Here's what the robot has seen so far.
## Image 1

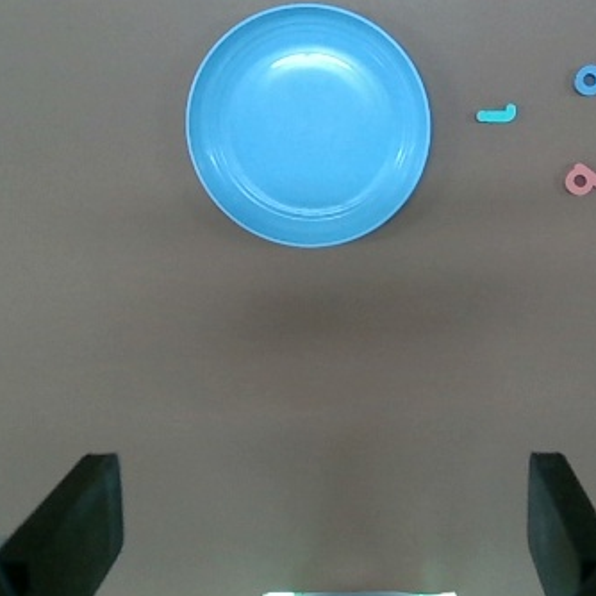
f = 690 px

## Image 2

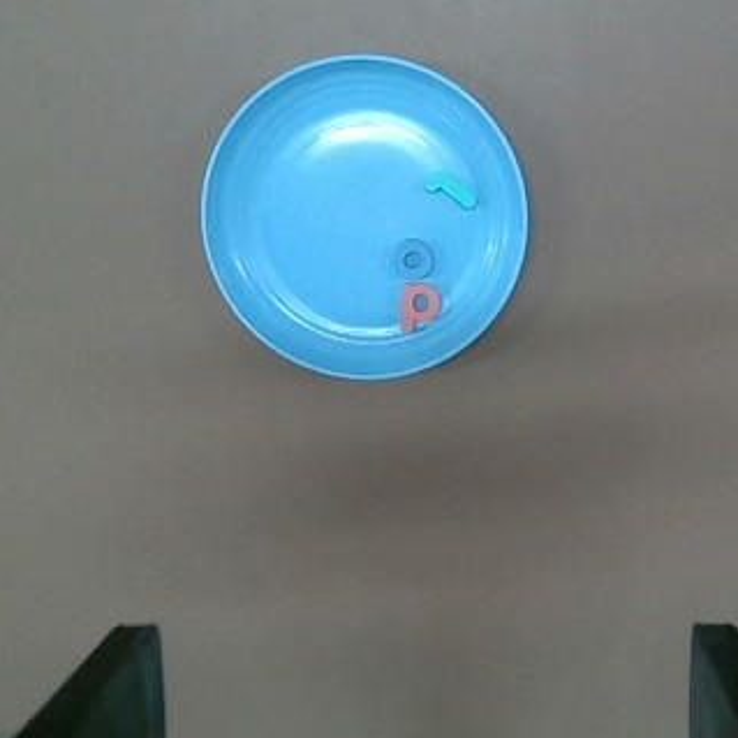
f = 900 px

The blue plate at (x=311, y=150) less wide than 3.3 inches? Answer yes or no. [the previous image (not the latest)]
No
